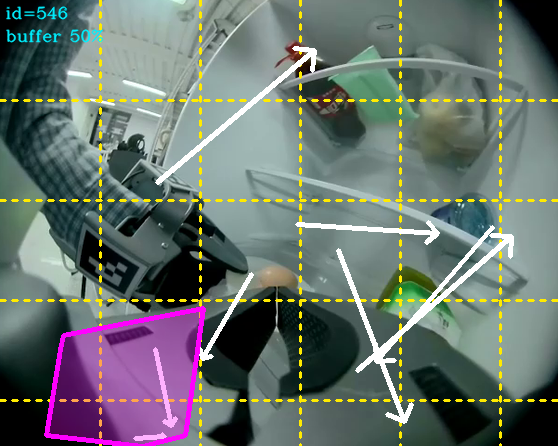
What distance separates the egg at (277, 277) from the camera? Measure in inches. In this image, the depth of the egg at (277, 277) is roughly 7.4 inches.
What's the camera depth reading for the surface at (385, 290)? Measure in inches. Relative to the camera, the surface at (385, 290) sits at a depth of 9.0 inches.
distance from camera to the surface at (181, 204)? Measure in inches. Seen from the camera, the surface at (181, 204) lies at a depth of 4.6 inches.
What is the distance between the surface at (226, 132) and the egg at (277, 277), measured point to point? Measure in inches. Measured point to point, the surface at (226, 132) and the egg at (277, 277) are 10.2 inches apart.
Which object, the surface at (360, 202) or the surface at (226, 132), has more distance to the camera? As for the surface at (360, 202) and the surface at (226, 132), the farther away is the surface at (360, 202).
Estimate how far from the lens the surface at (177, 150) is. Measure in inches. Along the camera's viewing axis, the surface at (177, 150) is 7.1 inches out.
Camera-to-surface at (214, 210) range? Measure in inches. From the lens, the surface at (214, 210) is about 10.4 inches away.
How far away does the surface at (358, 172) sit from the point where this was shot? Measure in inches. The camera sees the surface at (358, 172) at a depth of 15.0 inches.
